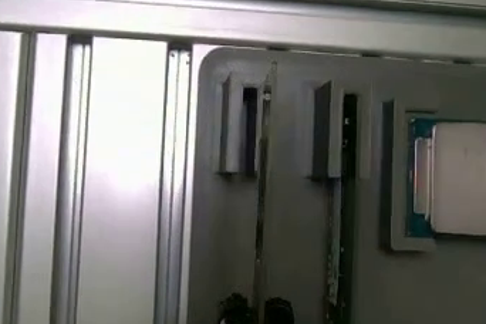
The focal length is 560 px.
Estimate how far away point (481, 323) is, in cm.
21.8
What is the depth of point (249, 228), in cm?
21.2
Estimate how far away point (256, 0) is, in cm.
23.3
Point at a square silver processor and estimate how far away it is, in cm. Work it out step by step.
Location: (475, 169)
Endpoints: (475, 122), (475, 235)
Size in the image = 235 − 122 = 113 px
True size ≈ 4.2 cm
Depth = focal length × true size ÷ size in the image = 560 × 4.2 ÷ 113 = 20.8 cm
